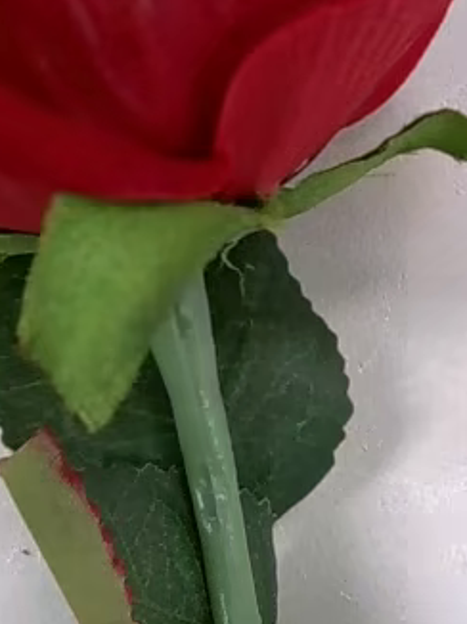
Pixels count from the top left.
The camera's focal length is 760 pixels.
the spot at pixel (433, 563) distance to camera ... 0.100 m
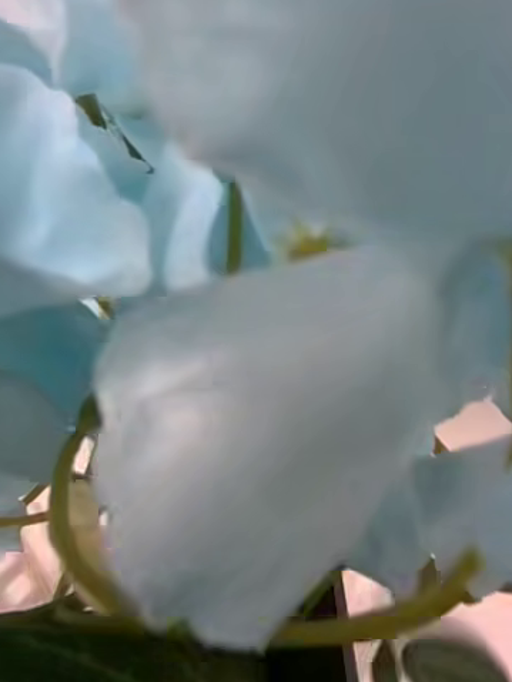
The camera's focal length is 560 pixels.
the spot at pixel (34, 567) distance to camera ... 0.431 m
